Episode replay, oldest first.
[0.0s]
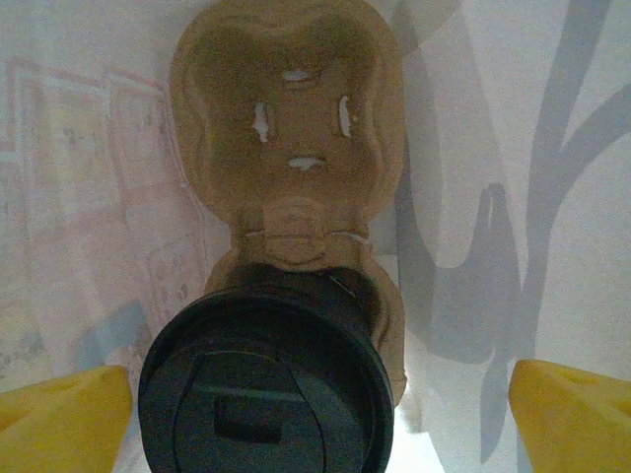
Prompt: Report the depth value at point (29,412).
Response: roughly 6.9 cm

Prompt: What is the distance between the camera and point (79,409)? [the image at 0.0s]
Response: roughly 7.6 cm

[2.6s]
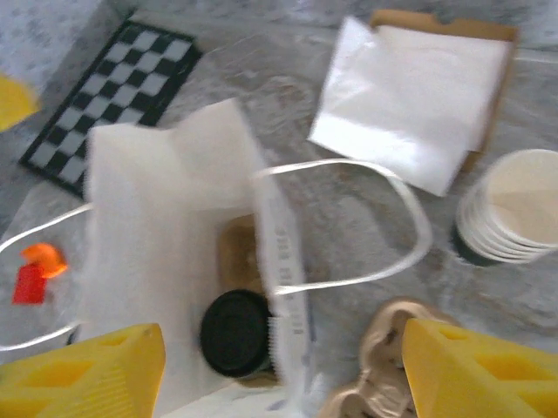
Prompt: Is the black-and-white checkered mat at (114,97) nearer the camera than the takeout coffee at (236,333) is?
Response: nope

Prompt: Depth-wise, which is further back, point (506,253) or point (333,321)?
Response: point (333,321)

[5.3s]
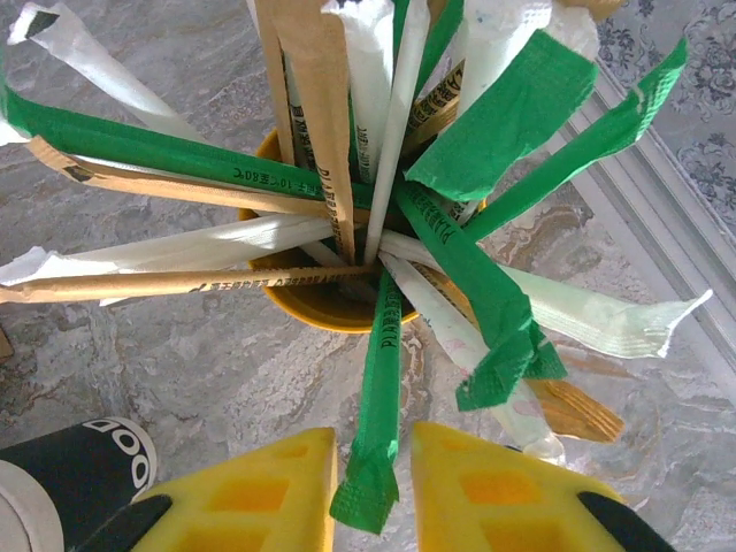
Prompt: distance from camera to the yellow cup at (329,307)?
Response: roughly 18.9 cm

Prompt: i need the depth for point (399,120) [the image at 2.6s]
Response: roughly 47.4 cm

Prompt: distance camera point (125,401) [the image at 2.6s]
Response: roughly 7.2 cm

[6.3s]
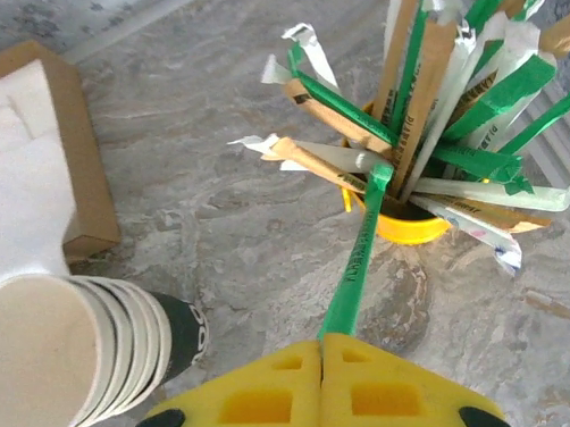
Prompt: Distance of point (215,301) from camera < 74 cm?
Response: yep

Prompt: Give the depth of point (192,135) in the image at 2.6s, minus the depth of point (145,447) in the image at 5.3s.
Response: -4.6 cm

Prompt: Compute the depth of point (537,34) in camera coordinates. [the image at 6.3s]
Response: roughly 18.1 cm

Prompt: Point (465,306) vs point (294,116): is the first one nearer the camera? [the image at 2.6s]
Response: yep

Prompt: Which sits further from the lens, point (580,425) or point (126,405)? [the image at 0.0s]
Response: point (126,405)

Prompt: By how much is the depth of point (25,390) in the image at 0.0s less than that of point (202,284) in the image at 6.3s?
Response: 33.9 cm

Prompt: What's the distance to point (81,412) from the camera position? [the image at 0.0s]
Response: roughly 7.6 cm

